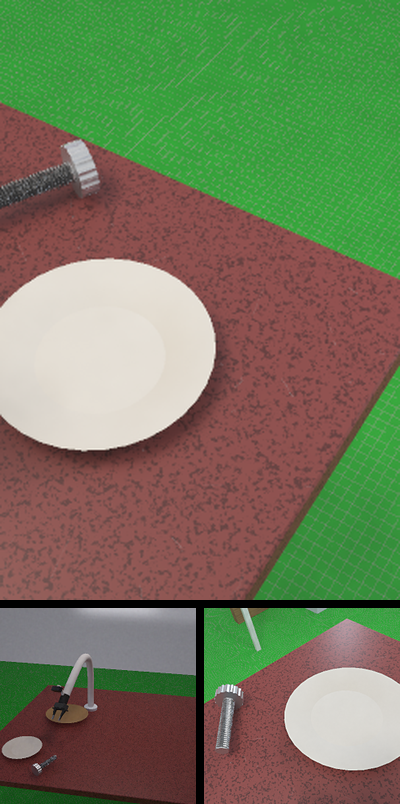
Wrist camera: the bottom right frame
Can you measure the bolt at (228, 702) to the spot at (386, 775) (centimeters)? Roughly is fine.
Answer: That's roughly 24 centimeters.
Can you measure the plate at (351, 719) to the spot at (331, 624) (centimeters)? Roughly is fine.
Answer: That's roughly 170 centimeters.
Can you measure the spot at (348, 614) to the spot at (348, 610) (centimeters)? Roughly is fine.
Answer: That's roughly 8 centimeters.
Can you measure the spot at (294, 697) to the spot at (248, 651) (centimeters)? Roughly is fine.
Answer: That's roughly 160 centimeters.
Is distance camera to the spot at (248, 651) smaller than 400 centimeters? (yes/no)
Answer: Yes.
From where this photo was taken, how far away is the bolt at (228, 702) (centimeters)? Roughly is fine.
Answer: 31 centimeters.
